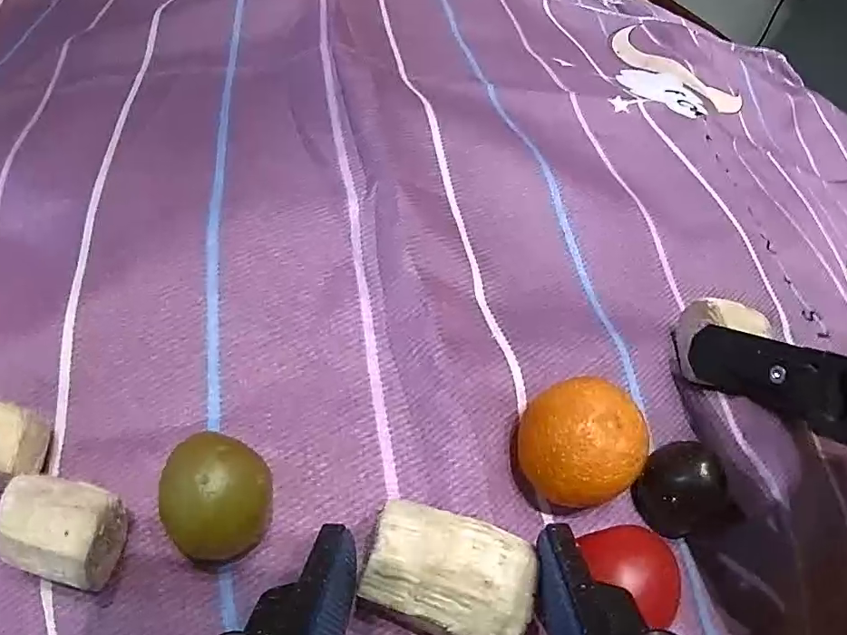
With the least rotation, the arm should get the small orange fruit seen at (582, 433) off the edge of the image. Should the camera yaw left or right?
=> left
If I pad the canvas so the small orange fruit seen at (582, 433) ends up centred, which side needs no padding, left or right?
=> left
